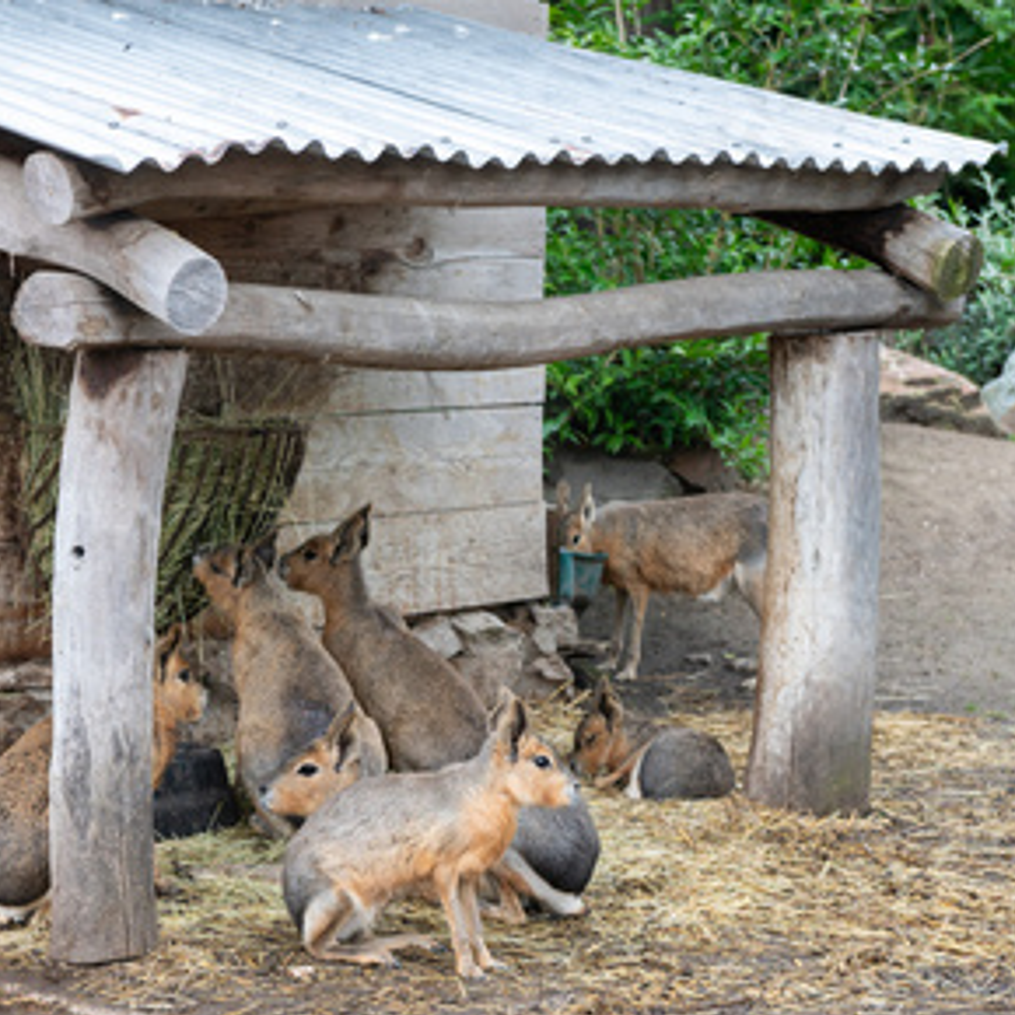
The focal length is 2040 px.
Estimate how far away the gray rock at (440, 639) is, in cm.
920.3
